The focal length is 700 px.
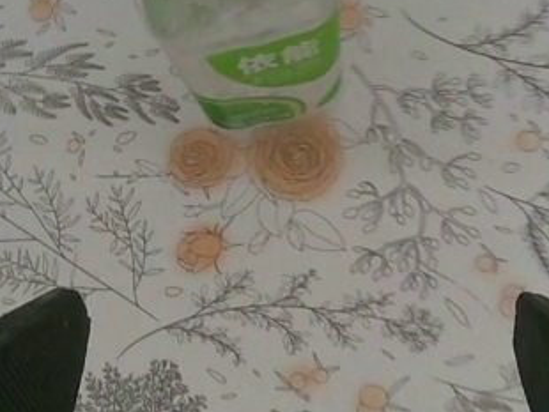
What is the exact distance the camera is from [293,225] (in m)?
0.291

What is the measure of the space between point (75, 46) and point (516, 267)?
216 millimetres

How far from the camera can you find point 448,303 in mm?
278

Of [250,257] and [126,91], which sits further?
[126,91]

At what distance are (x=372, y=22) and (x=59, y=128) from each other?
146 millimetres

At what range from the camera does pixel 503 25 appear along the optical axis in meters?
0.298

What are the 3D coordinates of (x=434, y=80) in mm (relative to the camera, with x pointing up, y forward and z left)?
(54, 297, -69)

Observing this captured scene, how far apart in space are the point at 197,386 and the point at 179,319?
0.028 m

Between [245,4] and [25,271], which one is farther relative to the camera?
[25,271]

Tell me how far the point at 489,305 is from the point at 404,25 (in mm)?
125

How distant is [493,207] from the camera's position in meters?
0.284

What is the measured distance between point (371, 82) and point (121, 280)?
13.6 cm

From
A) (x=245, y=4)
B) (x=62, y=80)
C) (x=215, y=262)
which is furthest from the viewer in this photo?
(x=62, y=80)

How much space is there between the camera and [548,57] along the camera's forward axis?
0.962 ft

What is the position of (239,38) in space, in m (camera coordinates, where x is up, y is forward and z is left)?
(0.047, 0.196, 0.010)

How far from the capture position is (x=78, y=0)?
32.2cm

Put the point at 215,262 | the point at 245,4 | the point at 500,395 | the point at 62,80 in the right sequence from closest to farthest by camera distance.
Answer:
1. the point at 245,4
2. the point at 500,395
3. the point at 215,262
4. the point at 62,80

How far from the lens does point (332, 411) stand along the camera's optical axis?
27.5cm

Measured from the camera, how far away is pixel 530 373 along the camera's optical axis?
12.1 centimetres

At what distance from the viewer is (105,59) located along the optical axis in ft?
1.033

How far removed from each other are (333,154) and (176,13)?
0.402 ft

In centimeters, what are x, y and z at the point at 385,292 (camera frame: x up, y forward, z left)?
(-3.5, 28.2, -4.5)

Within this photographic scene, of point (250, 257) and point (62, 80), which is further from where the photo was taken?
point (62, 80)
